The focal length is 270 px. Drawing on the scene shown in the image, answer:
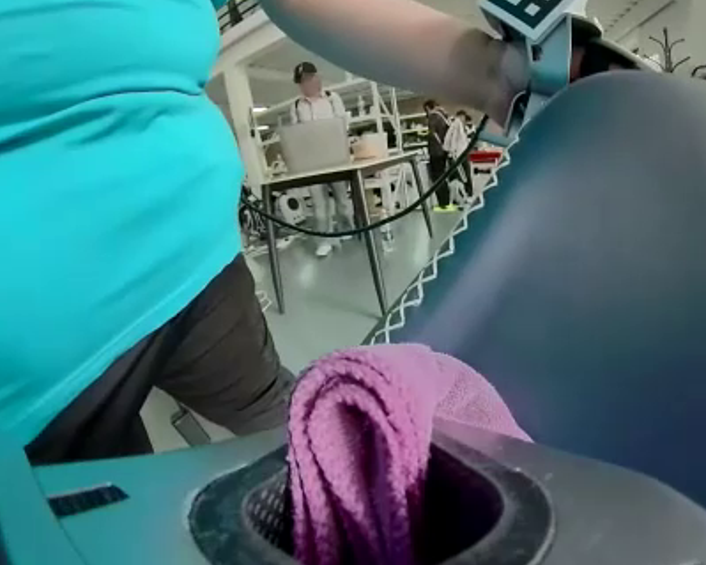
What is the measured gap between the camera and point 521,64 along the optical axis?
0.147 m

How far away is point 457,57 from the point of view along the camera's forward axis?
0.565 ft

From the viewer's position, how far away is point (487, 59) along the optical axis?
0.163 metres

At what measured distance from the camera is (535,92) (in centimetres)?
14.5

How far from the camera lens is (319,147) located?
1273 millimetres

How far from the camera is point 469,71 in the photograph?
17.5cm

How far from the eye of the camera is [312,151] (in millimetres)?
1282

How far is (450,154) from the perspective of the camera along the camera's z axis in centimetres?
341.6

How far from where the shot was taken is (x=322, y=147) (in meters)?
1.277

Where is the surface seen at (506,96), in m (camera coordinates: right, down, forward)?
(0.123, -0.155, 0.172)

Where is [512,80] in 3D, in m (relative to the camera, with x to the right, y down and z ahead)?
(0.123, -0.163, 0.160)
